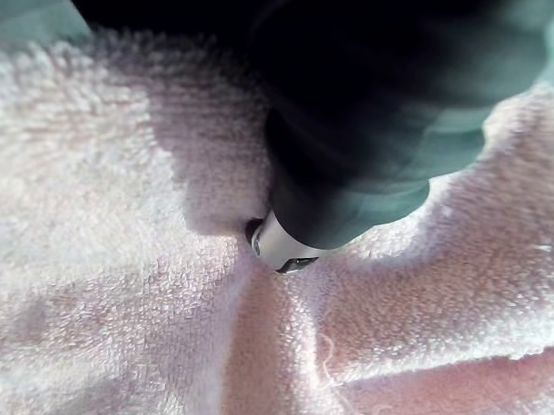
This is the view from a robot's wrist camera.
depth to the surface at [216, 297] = 109 mm
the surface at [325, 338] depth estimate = 101 mm
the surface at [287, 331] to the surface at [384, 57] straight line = 93 mm
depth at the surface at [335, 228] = 72 mm
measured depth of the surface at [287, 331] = 103 mm
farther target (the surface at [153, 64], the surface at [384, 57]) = The surface at [153, 64]
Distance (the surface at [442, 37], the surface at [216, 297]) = 104 mm
